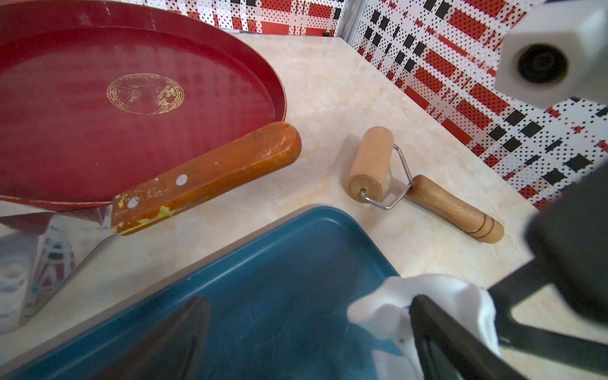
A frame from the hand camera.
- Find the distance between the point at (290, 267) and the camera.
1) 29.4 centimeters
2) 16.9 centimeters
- 2) 16.9 centimeters
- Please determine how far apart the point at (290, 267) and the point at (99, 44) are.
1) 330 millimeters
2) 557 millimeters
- 1) 330 millimeters
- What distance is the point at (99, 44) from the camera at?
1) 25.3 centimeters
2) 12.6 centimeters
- 1) 25.3 centimeters
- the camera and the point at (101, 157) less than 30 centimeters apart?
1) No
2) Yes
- 2) Yes
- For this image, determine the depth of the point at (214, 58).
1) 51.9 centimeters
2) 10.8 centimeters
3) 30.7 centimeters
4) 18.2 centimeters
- 3) 30.7 centimeters
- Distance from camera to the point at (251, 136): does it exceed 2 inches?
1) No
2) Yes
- 2) Yes
